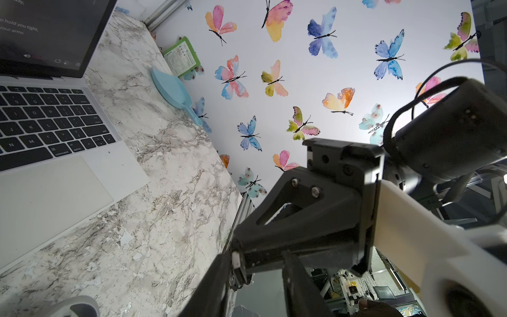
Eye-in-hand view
Should the hand be moved left or right to match up with the laptop at pixel x=71, y=168?
left
find the forward offset of the laptop at pixel x=71, y=168 from the fingertips along the approach axis
approximately 17.0 cm
